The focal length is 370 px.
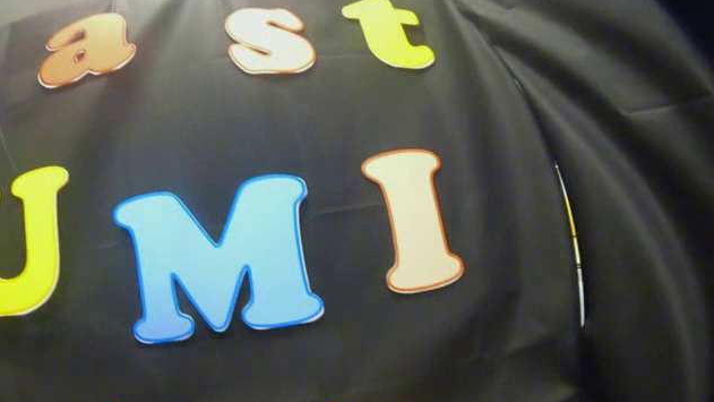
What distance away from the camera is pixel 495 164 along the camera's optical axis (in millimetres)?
944

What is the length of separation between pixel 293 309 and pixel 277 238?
0.159m

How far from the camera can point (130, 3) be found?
2.569ft

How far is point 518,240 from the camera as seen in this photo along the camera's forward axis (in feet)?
2.915

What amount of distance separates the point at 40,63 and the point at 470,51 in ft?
4.039

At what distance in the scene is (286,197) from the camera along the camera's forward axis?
722 millimetres

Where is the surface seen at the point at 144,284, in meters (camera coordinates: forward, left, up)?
(0.578, 0.392, -0.173)

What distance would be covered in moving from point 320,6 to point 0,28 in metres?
0.945

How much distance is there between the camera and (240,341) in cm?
61.2

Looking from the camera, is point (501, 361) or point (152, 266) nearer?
point (152, 266)

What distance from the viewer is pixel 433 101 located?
943mm

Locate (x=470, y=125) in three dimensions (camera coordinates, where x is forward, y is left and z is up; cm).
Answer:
(95.8, -32.4, 23.9)

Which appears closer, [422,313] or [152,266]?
[152,266]

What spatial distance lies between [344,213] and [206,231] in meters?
0.282

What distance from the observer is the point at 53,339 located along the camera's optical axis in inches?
18.43

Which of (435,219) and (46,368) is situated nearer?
(46,368)

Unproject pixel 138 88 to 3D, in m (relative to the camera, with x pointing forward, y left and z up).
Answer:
(0.702, 0.465, 0.320)

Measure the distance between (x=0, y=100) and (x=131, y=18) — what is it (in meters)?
0.438

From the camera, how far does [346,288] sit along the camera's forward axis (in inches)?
27.86

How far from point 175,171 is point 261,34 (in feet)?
1.649

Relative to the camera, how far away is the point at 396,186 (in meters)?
0.813
